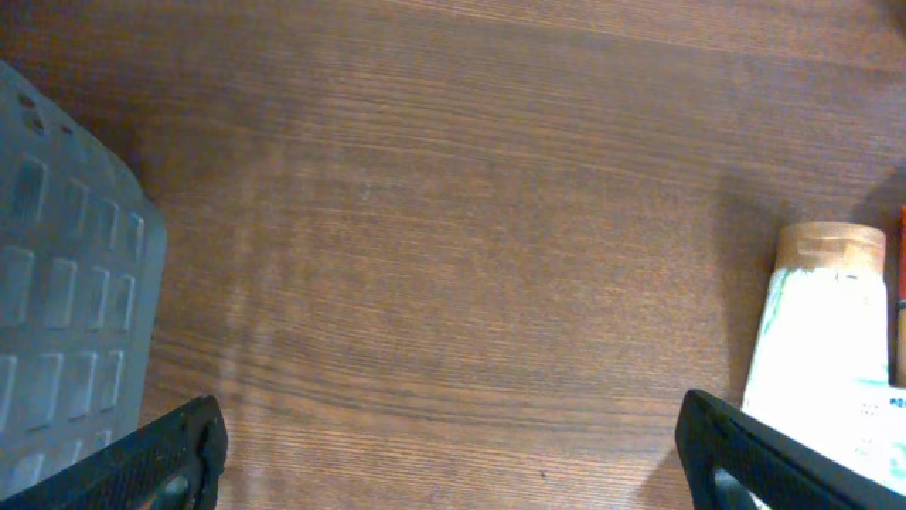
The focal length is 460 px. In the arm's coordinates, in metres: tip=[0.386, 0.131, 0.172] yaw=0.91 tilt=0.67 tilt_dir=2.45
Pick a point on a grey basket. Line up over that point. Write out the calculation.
Grey basket: at (82, 234)
Going straight down, the gripper lands at: (445, 377)
Gap right in the image ≈ -0.160 m
Gap up in the image ≈ 0.063 m
Image right, in the arm's axes = (cos(yaw), sin(yaw)) = (cos(0.91), sin(0.91)) = (0.614, 0.790)
Image up, in the arm's axes = (-sin(yaw), cos(yaw)) = (-0.790, 0.614)
Move = gap right · image right + gap up · image up = -0.160 · (0.614, 0.790) + 0.063 · (-0.790, 0.614) = (-0.148, -0.088) m
Goal = tip + move = (0.386, 0.131) + (-0.148, -0.088) = (0.238, 0.043) m
Length of the move = √((-0.148)² + (-0.088)²) = 0.172 m
Already lined up (within 0.02 m)? 0.172 ≥ 0.02, so no
